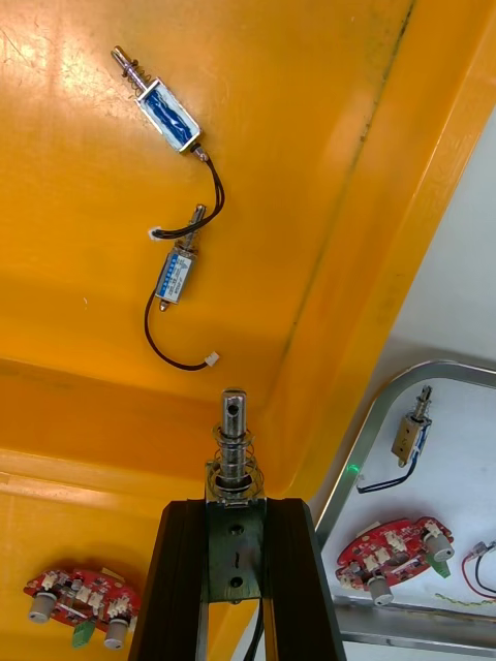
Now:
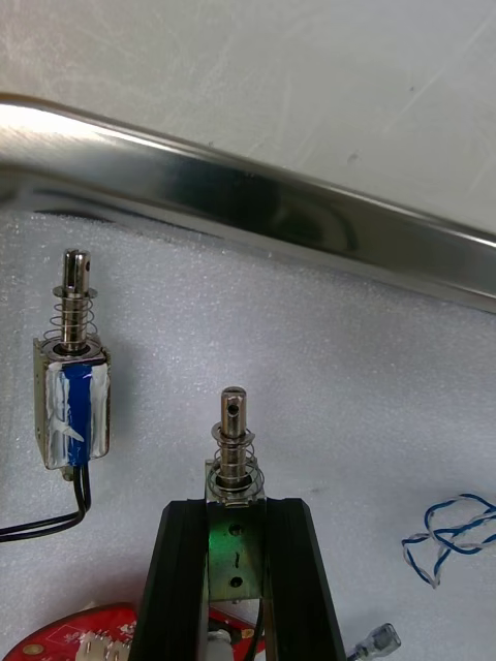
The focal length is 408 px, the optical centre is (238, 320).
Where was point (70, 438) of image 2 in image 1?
[416, 451]
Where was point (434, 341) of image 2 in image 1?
out of view
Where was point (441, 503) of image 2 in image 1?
out of view
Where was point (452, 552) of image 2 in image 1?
out of view
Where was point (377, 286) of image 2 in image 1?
out of view
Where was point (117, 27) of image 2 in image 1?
[448, 310]
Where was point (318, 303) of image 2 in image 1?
out of view
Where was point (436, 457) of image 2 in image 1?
out of view
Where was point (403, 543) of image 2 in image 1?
out of view
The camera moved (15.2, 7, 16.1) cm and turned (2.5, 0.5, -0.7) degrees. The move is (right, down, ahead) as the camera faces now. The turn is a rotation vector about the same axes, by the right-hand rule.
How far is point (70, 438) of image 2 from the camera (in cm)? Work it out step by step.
Same point in image 1: (416, 451)
Lens distortion: small
Without the rotation = (416, 451) rotated by (-2.5, -0.5, 0.7) degrees = (413, 473)
Parallax in x = 413 - 70 = 343 px
Pixels from centre = 413 - 238 = 175 px
Depth = (focal length · move right - pixels from centre · move ahead) / parallax = (408 · 15.2 - 175 · 16.1) / 343 = (6201.6 - 2817.5) / 343 = 3384.1 / 343 = 9.9 cm
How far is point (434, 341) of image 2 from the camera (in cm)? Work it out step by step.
Same point in image 1: out of view, so can't triangulate
Estimated depth ≈ 11.5 cm
